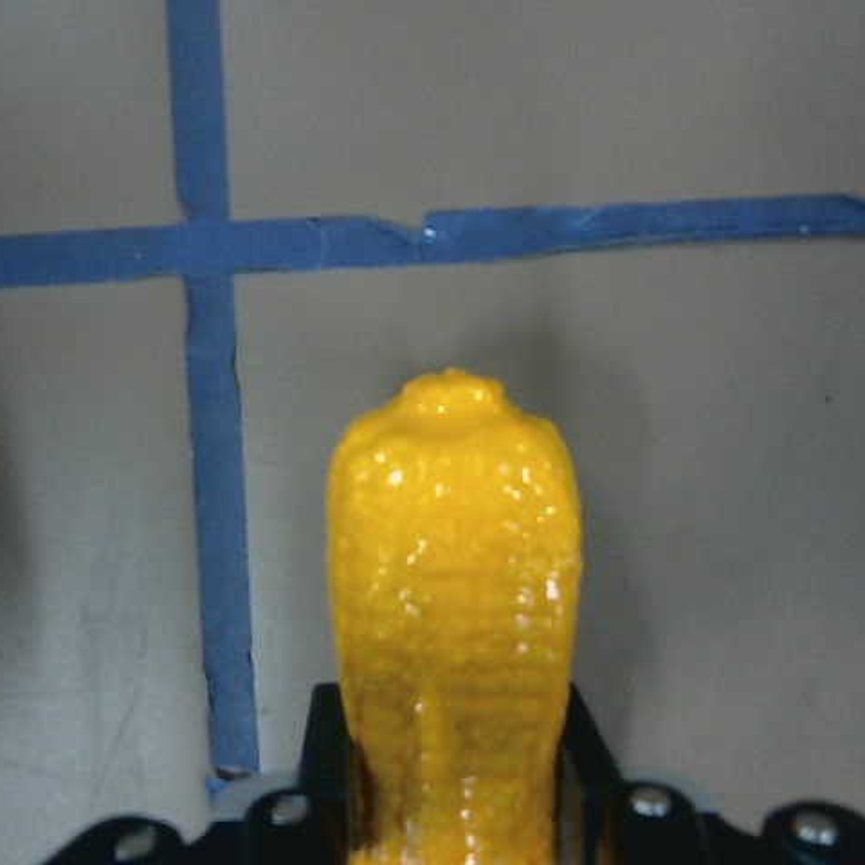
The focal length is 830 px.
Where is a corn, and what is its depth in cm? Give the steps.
Position in the image: (453, 496)
Endpoints: (334, 617), (575, 617)
Apparent span = 575 - 334 = 241 px
Real span ≈ 4.0 cm
Depth = focal length × real span / apparent span = 830 × 4.0 / 241 = 13.8 cm
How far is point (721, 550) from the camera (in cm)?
15.9
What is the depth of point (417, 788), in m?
0.14
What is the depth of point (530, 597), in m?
0.13
